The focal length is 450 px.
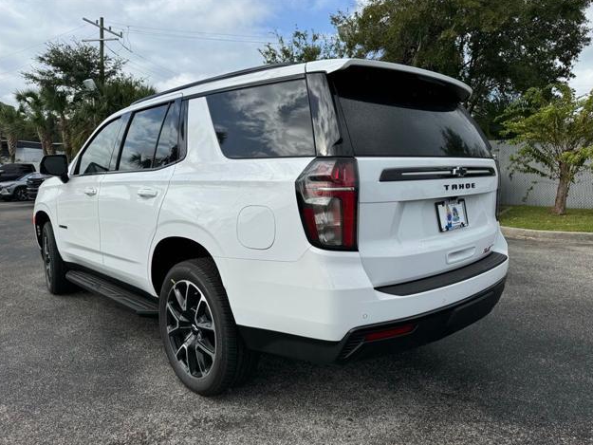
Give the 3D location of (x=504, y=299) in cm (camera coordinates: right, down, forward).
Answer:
(207, 77, 452)

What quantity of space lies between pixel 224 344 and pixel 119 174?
5.56ft

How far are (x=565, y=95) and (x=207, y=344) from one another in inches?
408

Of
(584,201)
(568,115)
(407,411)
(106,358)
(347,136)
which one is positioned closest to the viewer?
(347,136)

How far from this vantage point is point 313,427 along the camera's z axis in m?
2.38

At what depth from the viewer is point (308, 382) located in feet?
9.36

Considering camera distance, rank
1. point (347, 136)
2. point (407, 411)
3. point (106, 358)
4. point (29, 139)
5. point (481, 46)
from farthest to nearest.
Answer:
point (29, 139) > point (481, 46) > point (106, 358) > point (407, 411) > point (347, 136)

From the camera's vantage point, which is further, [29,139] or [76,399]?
[29,139]

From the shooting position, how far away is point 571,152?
9.87 metres

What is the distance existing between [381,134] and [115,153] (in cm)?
231

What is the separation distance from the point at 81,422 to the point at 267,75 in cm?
211

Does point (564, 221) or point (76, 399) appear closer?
point (76, 399)

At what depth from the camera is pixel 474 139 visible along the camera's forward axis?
2.93m

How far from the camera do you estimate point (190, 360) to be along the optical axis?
273 cm

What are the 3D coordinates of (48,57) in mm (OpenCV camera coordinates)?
(-14198, -9465, 26076)

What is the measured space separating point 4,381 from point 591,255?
739 cm

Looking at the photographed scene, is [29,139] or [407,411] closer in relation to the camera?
[407,411]

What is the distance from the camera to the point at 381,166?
2.13 meters

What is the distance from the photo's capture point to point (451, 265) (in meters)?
2.48

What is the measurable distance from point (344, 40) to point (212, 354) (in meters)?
16.5

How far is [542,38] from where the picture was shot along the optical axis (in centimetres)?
1588

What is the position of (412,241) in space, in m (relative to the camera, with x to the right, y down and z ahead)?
(0.58, 0.09, 2.26)

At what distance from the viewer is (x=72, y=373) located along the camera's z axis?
3.01 m
